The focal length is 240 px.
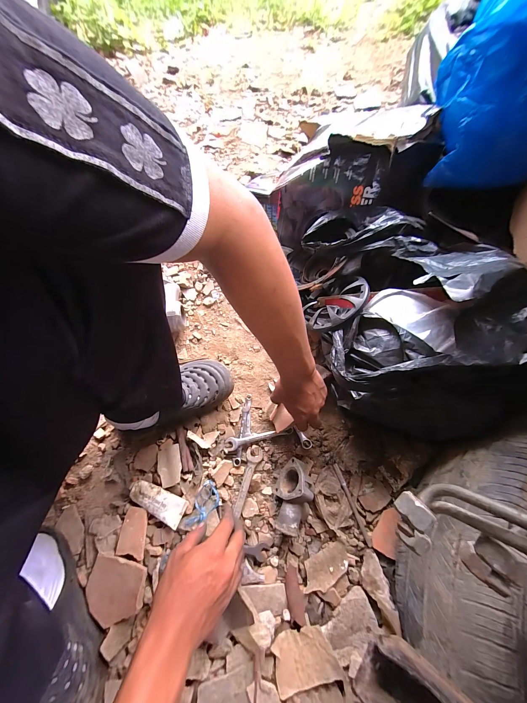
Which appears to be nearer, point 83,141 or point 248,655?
point 83,141

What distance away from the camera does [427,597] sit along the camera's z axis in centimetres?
32.3

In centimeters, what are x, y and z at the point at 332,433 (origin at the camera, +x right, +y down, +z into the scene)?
(15.0, 17.8, 52.4)

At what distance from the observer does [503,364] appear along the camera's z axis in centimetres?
33.4

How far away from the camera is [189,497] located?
457 mm

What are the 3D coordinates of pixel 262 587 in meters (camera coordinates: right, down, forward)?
(-0.002, 0.396, 0.406)

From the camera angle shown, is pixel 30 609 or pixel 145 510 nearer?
pixel 30 609

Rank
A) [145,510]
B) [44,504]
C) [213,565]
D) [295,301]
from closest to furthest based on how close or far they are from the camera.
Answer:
1. [295,301]
2. [213,565]
3. [44,504]
4. [145,510]

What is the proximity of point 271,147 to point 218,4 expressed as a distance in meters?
1.665

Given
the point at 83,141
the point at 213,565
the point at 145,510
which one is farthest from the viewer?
the point at 145,510

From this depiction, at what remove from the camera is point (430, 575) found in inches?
13.03

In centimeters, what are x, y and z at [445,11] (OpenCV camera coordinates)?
(47.6, -88.9, 63.3)

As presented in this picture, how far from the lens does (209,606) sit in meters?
0.283

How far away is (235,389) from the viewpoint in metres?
0.563

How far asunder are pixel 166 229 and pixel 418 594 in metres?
0.526

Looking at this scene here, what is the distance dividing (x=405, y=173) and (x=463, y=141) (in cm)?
10.3

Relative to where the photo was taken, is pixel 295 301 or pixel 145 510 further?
pixel 145 510

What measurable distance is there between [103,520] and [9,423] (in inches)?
13.75

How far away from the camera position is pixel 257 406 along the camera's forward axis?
54.5 centimetres

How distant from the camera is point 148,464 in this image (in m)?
0.498

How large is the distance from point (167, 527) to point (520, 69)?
40.97 inches

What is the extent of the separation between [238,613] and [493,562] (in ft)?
1.445

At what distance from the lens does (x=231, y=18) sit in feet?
5.039
